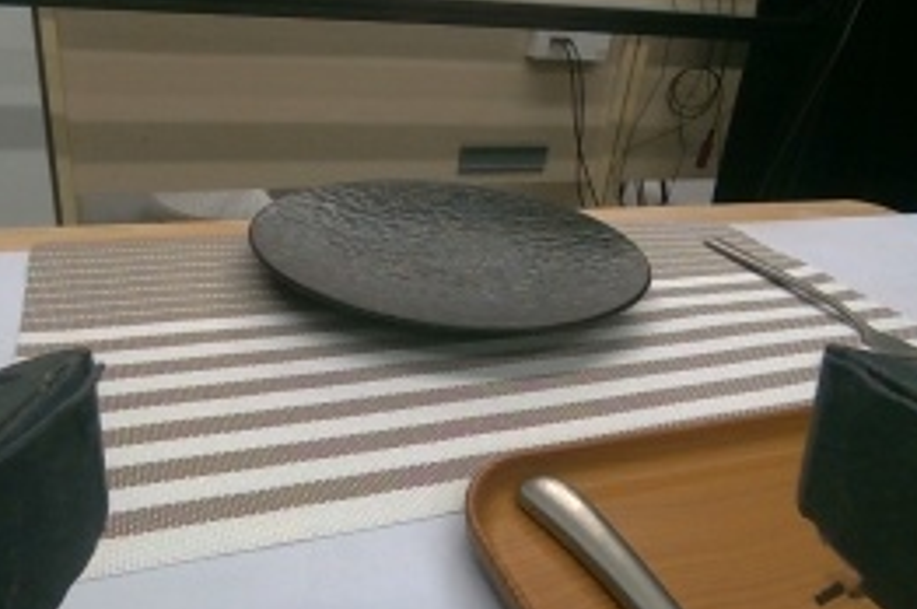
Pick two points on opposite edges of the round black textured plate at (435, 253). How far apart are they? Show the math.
Actual size ≈ 20.1 cm
Opposite edges: (249, 233), (649, 278)
Size in the image = √((649 − 249)² + (278 − 233)²) = 403 px
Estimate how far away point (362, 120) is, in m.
1.503
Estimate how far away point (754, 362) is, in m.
0.349
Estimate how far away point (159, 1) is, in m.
1.011
